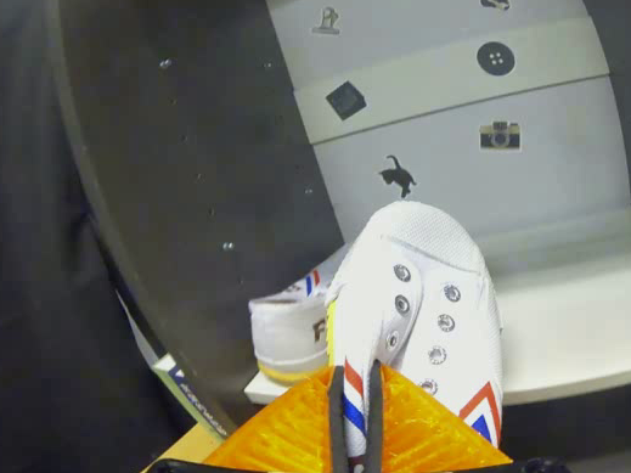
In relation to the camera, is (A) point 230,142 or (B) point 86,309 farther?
(B) point 86,309

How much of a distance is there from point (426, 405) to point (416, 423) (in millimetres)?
11

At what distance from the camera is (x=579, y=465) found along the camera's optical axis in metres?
0.233

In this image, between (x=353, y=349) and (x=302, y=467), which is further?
(x=353, y=349)

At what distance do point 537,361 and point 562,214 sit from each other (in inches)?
9.53

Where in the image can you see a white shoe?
[422,292]

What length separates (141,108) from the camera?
0.229 metres

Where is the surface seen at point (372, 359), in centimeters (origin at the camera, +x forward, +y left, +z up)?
(13.7, -2.0, -5.1)

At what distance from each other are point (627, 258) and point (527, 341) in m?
0.128

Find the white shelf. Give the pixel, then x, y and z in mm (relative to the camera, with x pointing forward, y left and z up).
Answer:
(620,310), at (196, -191, -60)

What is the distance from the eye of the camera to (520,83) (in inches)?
12.97

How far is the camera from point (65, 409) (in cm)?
66.5

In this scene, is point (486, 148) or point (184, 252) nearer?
point (184, 252)

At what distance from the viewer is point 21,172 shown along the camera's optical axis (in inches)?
27.06

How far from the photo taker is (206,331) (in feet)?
0.800

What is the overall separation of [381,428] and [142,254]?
0.172 m

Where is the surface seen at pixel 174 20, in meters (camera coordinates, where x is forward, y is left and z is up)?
(0.263, 0.121, 0.195)

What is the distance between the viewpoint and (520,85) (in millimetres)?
330

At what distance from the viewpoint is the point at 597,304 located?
21.5cm

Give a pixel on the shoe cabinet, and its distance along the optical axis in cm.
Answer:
(158, 120), 24.2 cm
